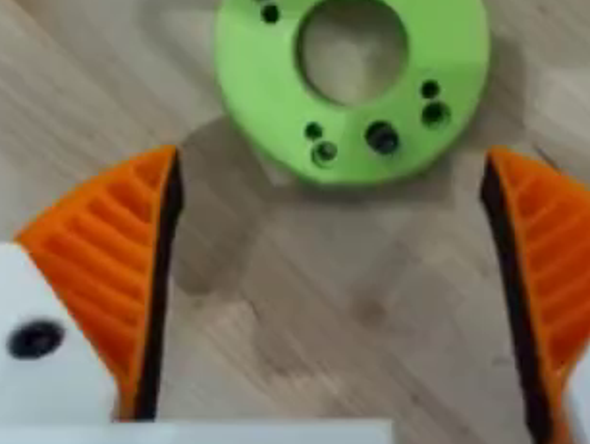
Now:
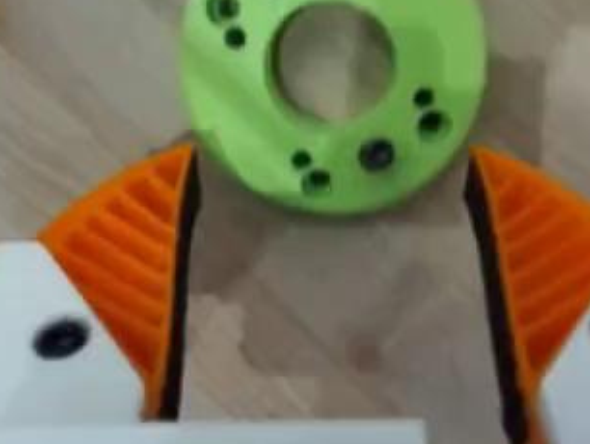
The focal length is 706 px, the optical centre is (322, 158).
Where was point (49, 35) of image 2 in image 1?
[81, 13]
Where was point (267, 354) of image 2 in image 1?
[276, 313]
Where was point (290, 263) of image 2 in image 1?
[298, 224]
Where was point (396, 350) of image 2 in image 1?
[397, 307]
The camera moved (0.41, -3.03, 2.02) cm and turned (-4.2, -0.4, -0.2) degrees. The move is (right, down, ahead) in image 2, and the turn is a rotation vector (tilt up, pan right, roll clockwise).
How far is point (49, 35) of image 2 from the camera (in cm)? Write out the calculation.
Same point in image 1: (81, 13)
Lens distortion: small
With the camera's turn undone = (81, 13) rotated by (4.2, 0.4, 0.2) degrees = (83, -42)
Parallax in y = -42 - 35 = -77 px
Pixels from centre = -42 - 158 = -200 px
Depth = (focal length × move down - pixels from centre × move ahead) / parallax = (706 × (-3.03) - (-200) × 2.02) / (-77) = (-2139.18 - (-404)) / (-77) = -1735.18 / (-77) = 22.5 cm
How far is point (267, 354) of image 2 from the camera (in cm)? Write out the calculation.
Same point in image 1: (276, 313)
Lens distortion: small
With the camera's turn undone = (276, 313) rotated by (4.2, 0.4, 0.2) degrees = (281, 259)
Parallax in y = 259 - 354 = -95 px
Pixels from centre = 259 - 158 = 101 px
Depth = (focal length × move down - pixels from centre × move ahead) / parallax = (706 × (-3.03) - 101 × 2.02) / (-95) = (-2139.18 - 204.02) / (-95) = -2343.2 / (-95) = 24.7 cm
